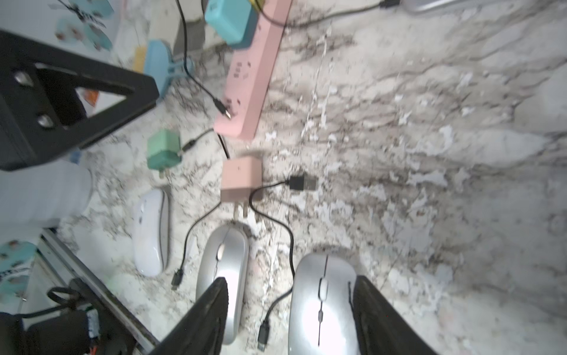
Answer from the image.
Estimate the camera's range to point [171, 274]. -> 26.4 cm
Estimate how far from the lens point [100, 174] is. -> 38.5 cm
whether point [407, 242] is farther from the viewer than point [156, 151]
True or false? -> false
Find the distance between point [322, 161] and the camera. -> 20.1 cm
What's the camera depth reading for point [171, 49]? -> 33.9 cm
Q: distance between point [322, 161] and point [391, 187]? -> 6.6 cm
